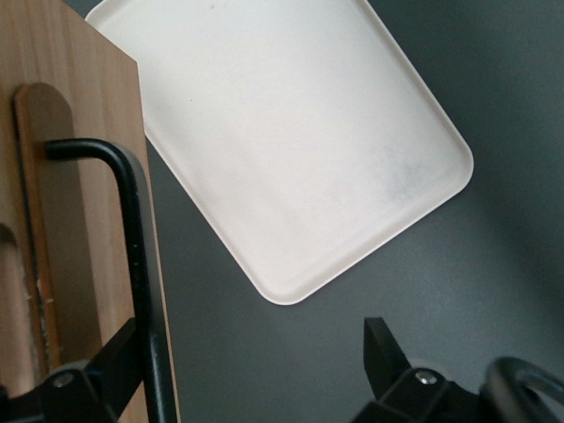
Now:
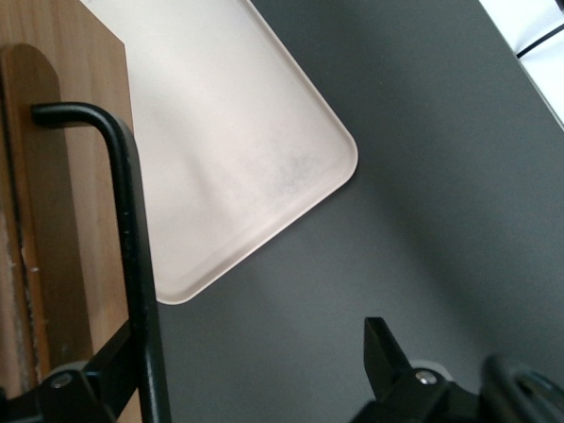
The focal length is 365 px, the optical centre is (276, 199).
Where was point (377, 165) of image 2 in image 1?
[490, 175]
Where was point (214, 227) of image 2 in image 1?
[326, 231]
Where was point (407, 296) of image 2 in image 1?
[514, 304]
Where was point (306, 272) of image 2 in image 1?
[415, 277]
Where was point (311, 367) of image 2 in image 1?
hidden
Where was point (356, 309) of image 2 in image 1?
[460, 316]
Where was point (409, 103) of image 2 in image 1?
[526, 114]
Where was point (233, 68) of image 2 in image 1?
[351, 76]
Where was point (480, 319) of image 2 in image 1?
out of view
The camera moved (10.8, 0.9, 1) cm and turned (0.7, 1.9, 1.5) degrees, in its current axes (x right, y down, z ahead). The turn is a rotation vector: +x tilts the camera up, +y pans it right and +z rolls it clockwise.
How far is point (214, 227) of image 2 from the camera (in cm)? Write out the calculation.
Same point in image 1: (326, 231)
Lens distortion: small
With the camera's turn undone = (326, 231) rotated by (-0.7, -1.9, -1.5) degrees = (315, 234)
Disparity in x = 315 - 214 = 101 px
Pixels from centre = 315 - 276 = 39 px
Depth = (focal length * move right - pixels from centre * move ahead) / disparity = (365 * 10.8 - 39 * 1) / 101 = (3942 - 39) / 101 = 3903 / 101 = 38.6 cm
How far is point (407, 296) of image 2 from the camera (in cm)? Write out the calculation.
Same point in image 1: (514, 304)
Lens distortion: small
With the camera's turn undone = (514, 304) rotated by (-0.7, -1.9, -1.5) degrees = (501, 301)
Disparity in x = 501 - 407 = 94 px
Pixels from centre = 501 - 276 = 225 px
Depth = (focal length * move right - pixels from centre * move ahead) / disparity = (365 * 10.8 - 225 * 1) / 94 = (3942 - 225) / 94 = 3717 / 94 = 39.5 cm
